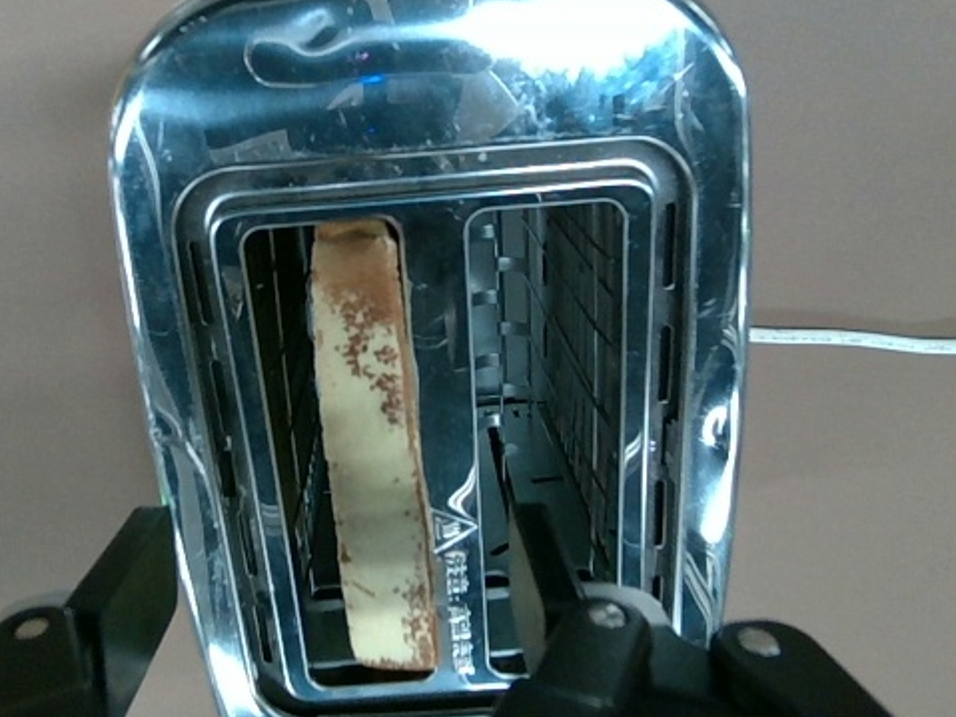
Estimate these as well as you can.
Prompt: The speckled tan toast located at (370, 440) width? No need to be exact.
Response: 2 cm.

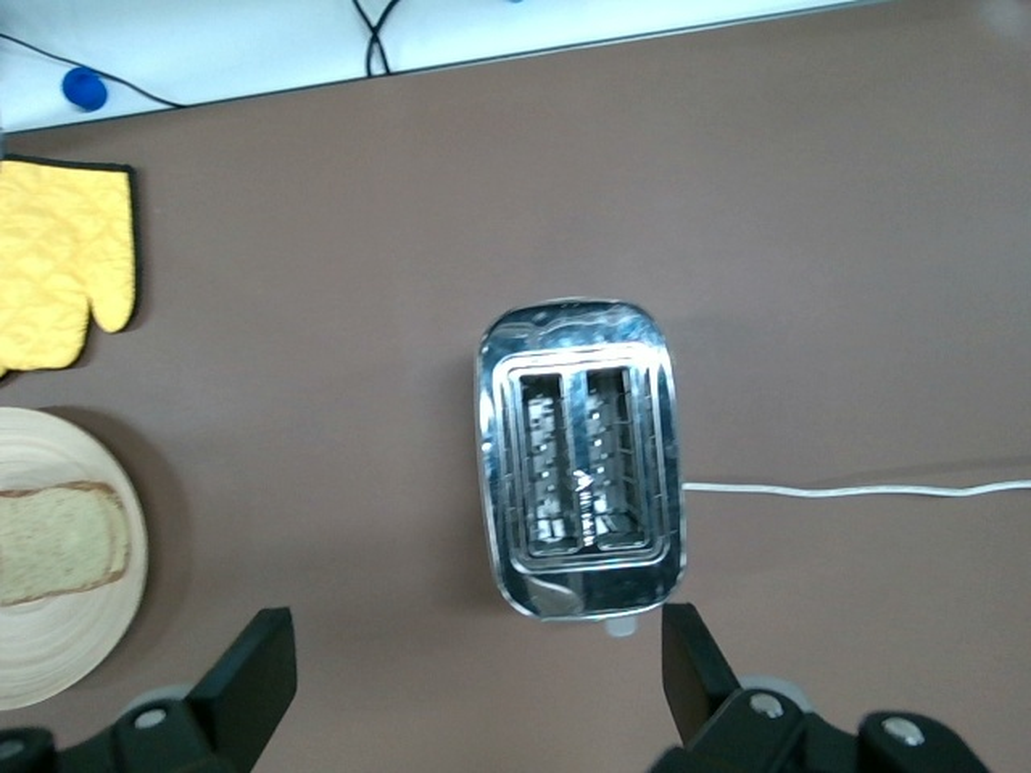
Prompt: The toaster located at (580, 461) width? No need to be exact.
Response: 16 cm.

